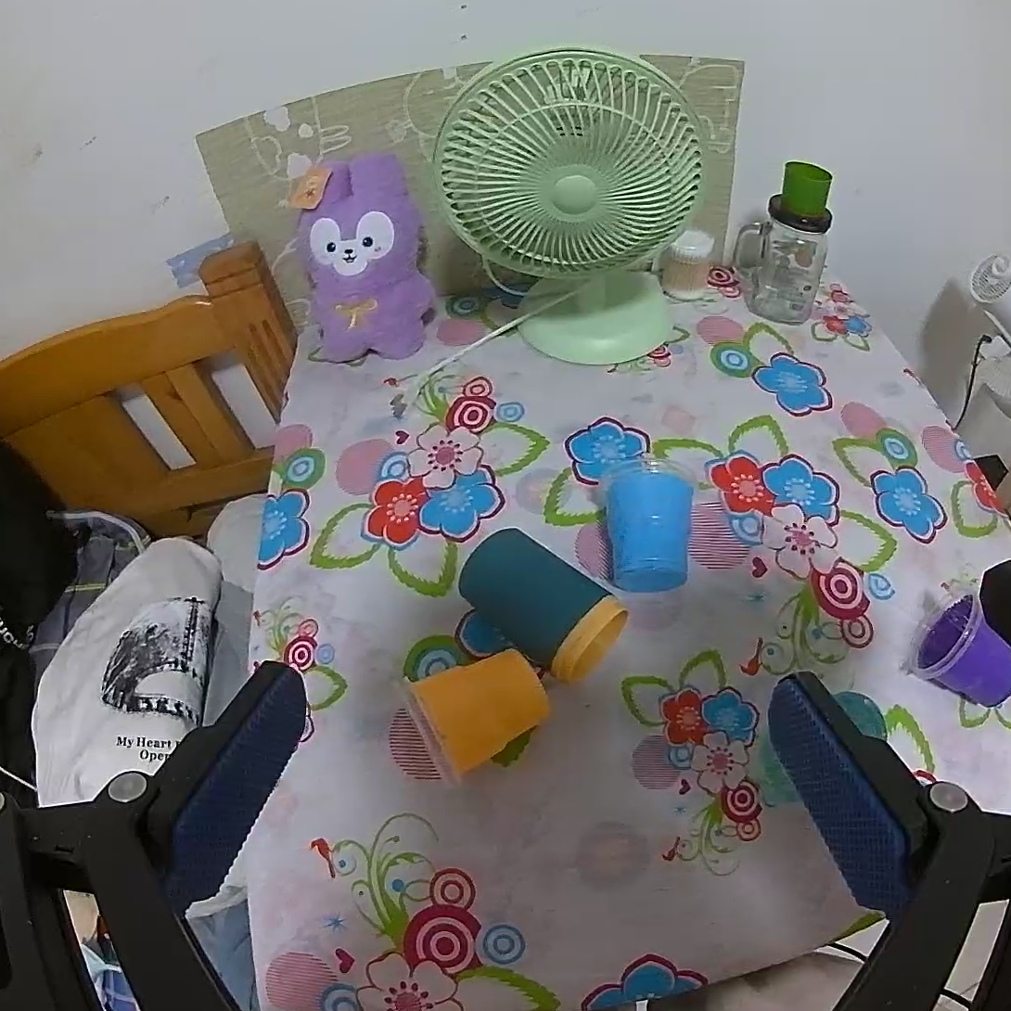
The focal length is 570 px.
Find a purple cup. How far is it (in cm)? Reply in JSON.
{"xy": [957, 651], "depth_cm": 30.4}
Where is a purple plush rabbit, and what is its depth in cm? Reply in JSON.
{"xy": [370, 291], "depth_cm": 53.9}
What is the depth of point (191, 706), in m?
0.483
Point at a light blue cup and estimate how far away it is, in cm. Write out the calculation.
Position in the image: (648, 496)
Edges: (608, 529), (690, 520)
Apparent size = sqrt((690 - 608)^2 + (529 - 520)^2) = 82 px
Physical size: about 6.0 cm
Depth = focal length * physical size / apparent size = 570 * 6.0 / 82 = 41.7 cm
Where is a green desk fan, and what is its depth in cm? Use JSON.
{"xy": [566, 157], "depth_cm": 35.7}
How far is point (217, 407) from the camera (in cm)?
69.1
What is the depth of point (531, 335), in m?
0.599
